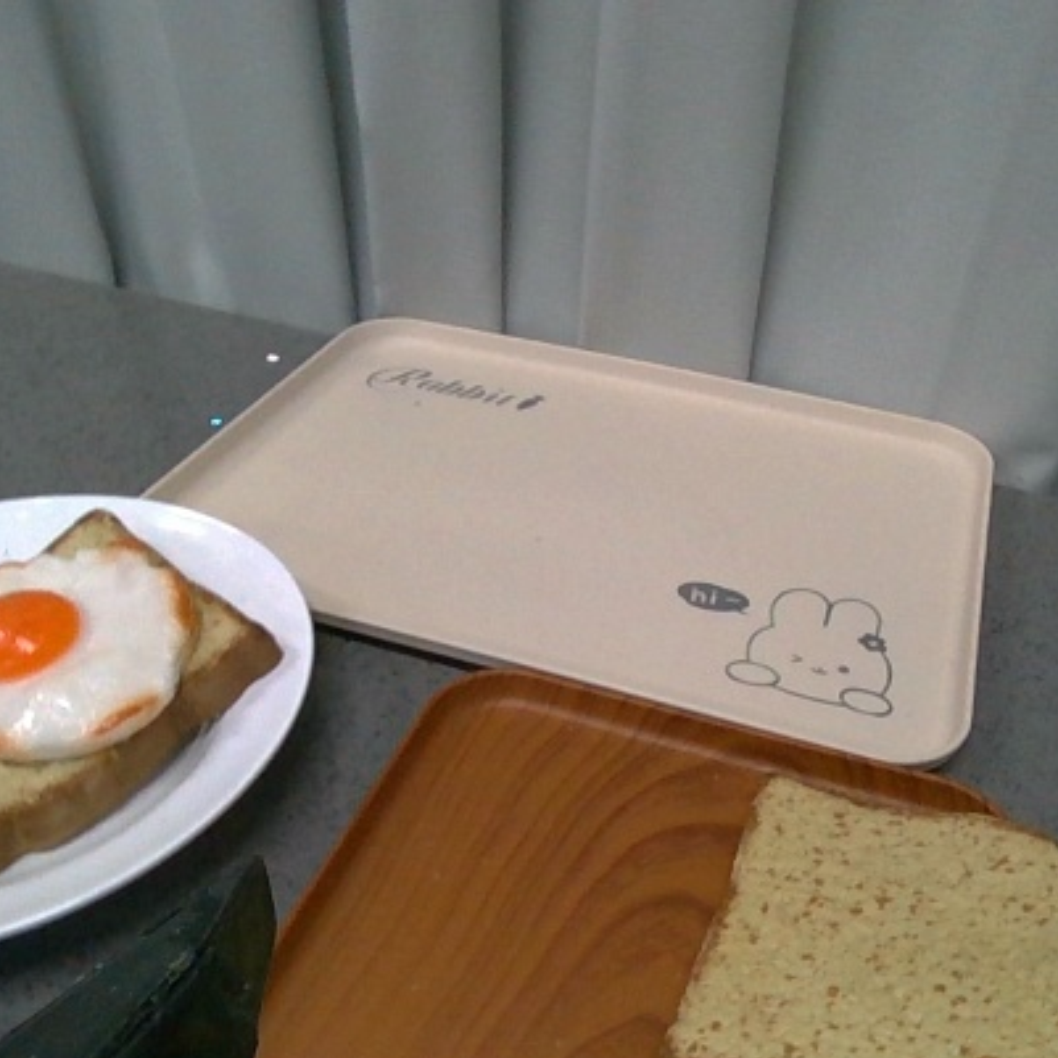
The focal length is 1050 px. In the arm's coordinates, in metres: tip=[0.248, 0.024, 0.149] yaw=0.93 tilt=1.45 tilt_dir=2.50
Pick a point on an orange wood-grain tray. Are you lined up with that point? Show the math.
Orange wood-grain tray: at (497, 1001)
Spot straight below the gripper: below the picture
Error right in the picture: about -0.032 m
Error up in the picture: about 0.123 m
Picture right, in the arm's axes = (cos(yaw), sin(yaw)) = (cos(0.93), sin(0.93)) = (0.598, 0.802)
Picture up, in the arm's axes = (-sin(yaw), cos(yaw)) = (-0.802, 0.598)
Move = error right * picture right + error up * picture up = -0.032 * (0.598, 0.802) + 0.123 * (-0.802, 0.598) = (-0.118, 0.048) m
Target = tip + move = (0.248, 0.024) + (-0.118, 0.048) = (0.130, 0.072) m
Distance to move = sqrt((-0.118)^2 + 0.048^2) = 0.127 m
Lined up (within 0.02 m)? 0.127 >= 0.02, so no
